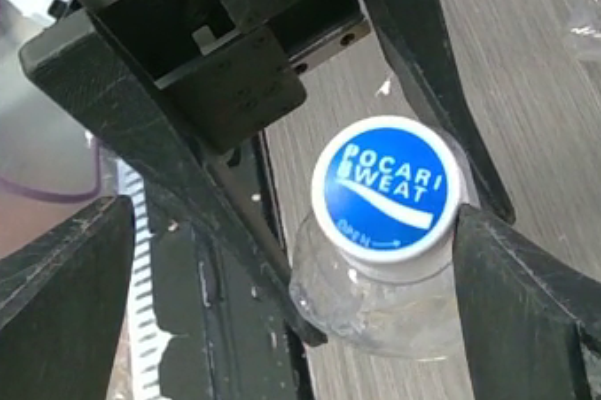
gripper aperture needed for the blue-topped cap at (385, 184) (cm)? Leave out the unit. 2.9
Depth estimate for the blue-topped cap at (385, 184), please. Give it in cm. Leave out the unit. 14.7
